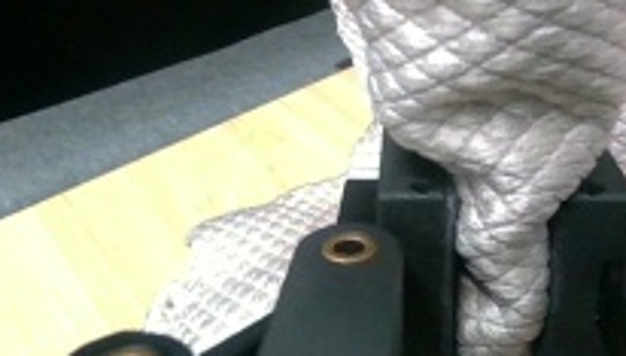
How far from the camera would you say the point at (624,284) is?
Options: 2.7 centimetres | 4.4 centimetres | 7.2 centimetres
7.2 centimetres
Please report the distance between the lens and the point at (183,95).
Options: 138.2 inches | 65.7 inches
65.7 inches
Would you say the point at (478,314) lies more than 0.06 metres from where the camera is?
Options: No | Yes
Yes
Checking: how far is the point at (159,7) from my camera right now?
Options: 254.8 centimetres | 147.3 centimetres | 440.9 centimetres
147.3 centimetres
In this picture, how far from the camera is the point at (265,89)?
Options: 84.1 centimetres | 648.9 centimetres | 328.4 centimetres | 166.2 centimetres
166.2 centimetres
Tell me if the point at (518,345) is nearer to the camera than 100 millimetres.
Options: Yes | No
Yes
